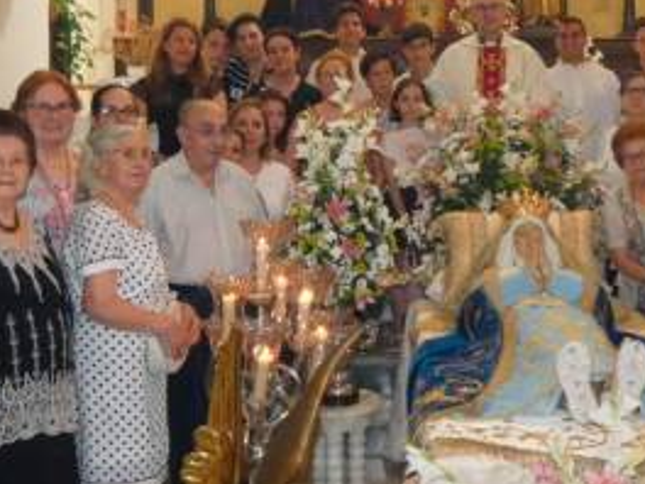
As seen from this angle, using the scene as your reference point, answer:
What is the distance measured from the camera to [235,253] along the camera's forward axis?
6294 millimetres

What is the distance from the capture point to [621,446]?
2.73m

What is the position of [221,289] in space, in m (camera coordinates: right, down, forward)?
(-0.29, 0.13, 4.47)

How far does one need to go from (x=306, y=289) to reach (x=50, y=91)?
1658mm

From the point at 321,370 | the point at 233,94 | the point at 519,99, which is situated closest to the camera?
the point at 321,370

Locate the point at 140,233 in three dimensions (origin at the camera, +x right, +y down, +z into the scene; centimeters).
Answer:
(-59, -3, 513)

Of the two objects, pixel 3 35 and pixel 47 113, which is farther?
pixel 3 35

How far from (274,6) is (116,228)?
950 centimetres

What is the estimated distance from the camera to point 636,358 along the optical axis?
3.52 meters

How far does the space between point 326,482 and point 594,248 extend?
148 centimetres

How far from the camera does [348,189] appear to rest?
642cm

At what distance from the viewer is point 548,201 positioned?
6.24 m

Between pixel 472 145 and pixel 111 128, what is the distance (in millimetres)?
2115

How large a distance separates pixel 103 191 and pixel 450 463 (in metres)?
1.56

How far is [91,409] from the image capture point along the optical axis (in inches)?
205

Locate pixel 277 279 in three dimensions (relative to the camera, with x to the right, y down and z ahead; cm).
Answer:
(-13, 11, 459)

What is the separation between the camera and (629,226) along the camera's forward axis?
6.66 meters

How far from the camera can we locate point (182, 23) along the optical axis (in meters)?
8.15

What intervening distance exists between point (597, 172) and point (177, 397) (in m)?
2.04

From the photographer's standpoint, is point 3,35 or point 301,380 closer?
point 301,380

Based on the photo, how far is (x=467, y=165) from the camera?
6.67 meters

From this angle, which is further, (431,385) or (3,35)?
(3,35)

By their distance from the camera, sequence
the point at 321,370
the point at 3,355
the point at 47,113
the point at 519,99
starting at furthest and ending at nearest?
the point at 519,99, the point at 47,113, the point at 3,355, the point at 321,370
